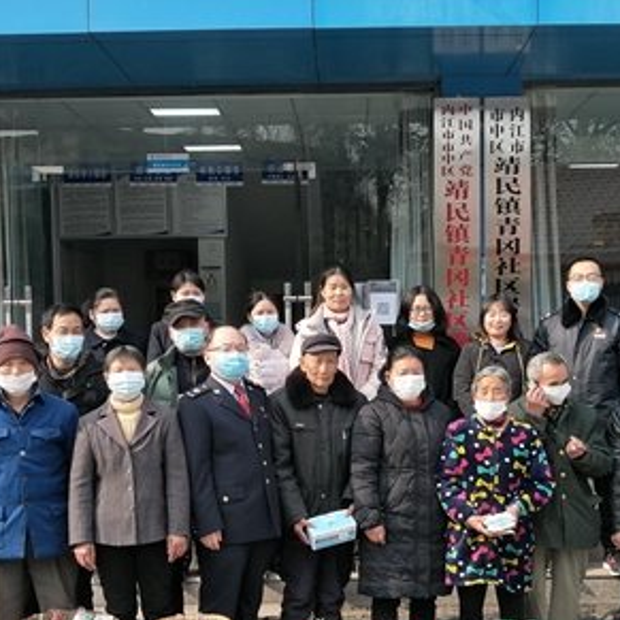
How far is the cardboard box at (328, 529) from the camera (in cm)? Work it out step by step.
Opposite edges: (307, 536), (356, 523)
True span ≈ 21.2 cm
Span in the image = √((356 − 307)² + (536 − 523)²) = 51 px
Focal length ≈ 1060 px
Depth = focal length × true span / span in the image = 1060 × 21.2 / 51 = 440.6 cm
